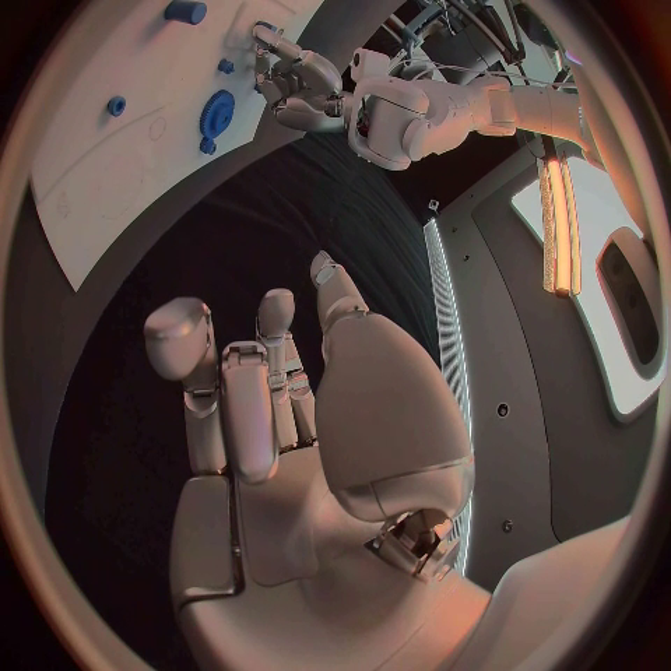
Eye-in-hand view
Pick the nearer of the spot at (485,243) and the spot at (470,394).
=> The spot at (470,394).
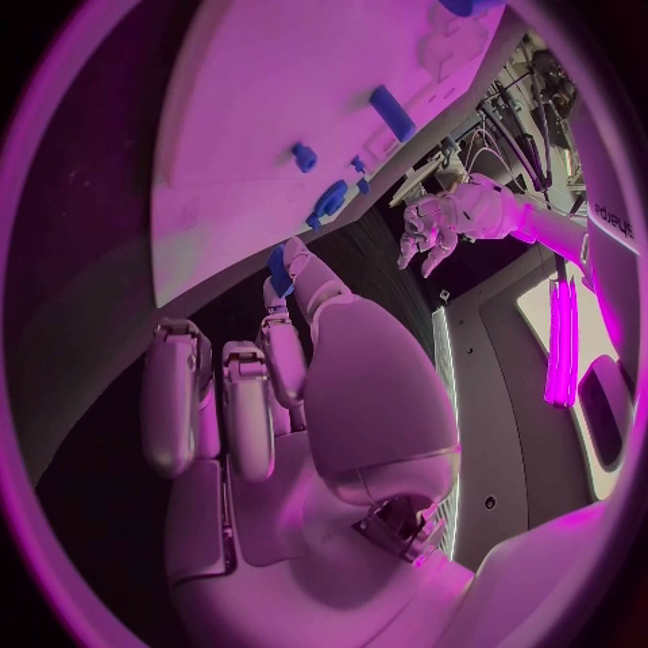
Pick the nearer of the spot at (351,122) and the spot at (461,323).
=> The spot at (351,122).
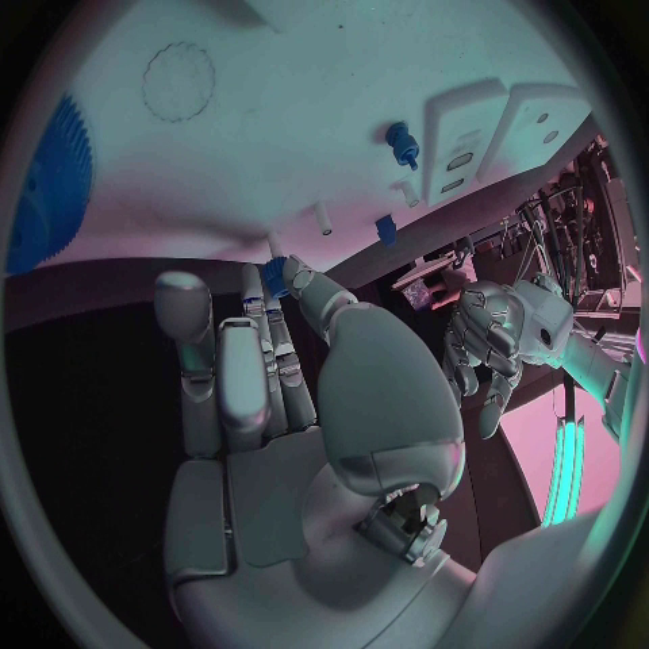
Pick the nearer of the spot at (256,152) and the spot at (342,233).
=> The spot at (256,152).
